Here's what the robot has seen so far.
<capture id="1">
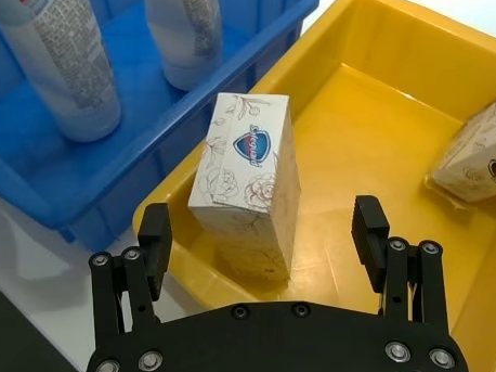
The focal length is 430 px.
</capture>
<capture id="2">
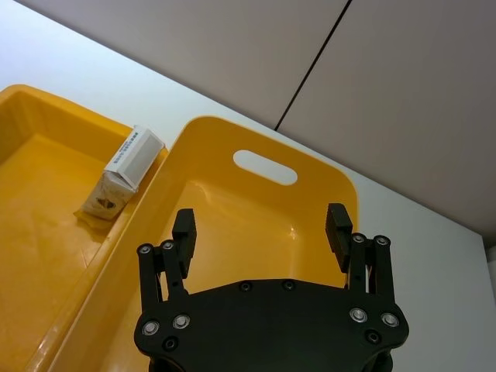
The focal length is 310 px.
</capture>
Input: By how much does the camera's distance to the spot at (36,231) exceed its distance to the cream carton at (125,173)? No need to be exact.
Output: 5 centimeters
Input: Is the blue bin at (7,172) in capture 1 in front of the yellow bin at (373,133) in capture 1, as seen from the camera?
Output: Yep
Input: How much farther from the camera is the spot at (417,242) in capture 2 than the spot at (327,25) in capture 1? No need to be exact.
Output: 21 centimeters
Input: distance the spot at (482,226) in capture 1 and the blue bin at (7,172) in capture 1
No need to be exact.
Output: 28 centimeters
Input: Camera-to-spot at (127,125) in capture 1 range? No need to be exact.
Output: 31 centimeters
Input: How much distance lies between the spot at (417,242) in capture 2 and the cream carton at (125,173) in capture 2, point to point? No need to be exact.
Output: 45 centimeters
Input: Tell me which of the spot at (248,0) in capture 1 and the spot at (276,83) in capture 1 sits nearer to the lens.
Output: The spot at (276,83) in capture 1
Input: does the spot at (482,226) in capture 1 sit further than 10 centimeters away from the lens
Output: Yep
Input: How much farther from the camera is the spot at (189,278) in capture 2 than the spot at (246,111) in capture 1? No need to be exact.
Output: 15 centimeters
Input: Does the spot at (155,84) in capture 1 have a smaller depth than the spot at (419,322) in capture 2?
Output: Yep
